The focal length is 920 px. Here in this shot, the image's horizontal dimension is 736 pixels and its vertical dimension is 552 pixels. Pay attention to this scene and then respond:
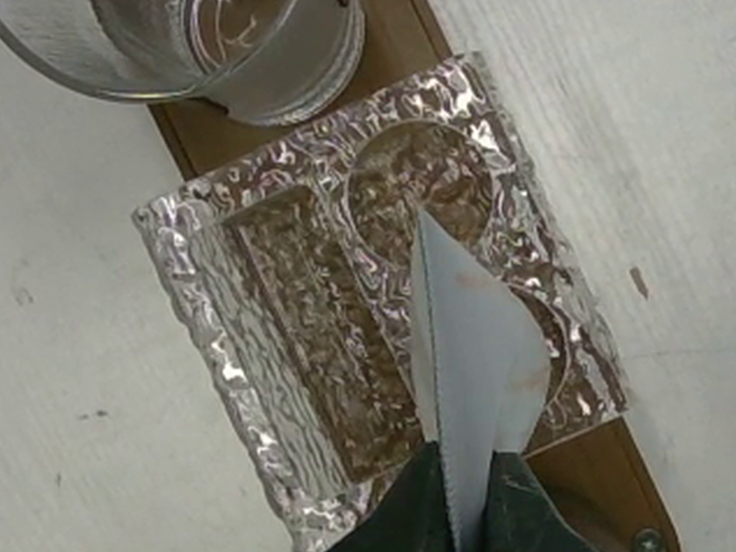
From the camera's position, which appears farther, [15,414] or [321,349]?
[15,414]

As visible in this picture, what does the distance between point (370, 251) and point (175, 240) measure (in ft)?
0.163

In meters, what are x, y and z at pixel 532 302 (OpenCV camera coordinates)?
(0.042, 0.007, 0.230)

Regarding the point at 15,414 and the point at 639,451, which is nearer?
the point at 639,451

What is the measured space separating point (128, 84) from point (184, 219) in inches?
1.36

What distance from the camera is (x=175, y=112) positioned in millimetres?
327

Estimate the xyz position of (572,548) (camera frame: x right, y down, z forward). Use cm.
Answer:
(2.2, 2.9, 9.4)

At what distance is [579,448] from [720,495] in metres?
0.063

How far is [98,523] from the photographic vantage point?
14.29 inches

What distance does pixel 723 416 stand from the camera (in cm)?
32.2

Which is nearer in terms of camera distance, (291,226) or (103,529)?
(291,226)

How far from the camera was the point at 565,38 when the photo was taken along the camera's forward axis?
1.081 ft

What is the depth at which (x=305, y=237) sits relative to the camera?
240 mm

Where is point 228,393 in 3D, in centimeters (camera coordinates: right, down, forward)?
(-3.5, 3.1, 24.0)

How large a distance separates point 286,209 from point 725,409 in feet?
0.608

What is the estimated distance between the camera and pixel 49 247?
1.193 feet

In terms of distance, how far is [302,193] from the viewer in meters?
0.237

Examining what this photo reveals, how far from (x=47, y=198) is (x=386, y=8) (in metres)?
0.148

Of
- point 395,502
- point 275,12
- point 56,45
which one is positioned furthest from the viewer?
point 275,12

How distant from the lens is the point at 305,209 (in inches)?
9.38

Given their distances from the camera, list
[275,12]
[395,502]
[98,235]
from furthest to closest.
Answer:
[98,235]
[275,12]
[395,502]

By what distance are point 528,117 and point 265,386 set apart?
0.495ft

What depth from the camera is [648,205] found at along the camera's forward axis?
326 millimetres
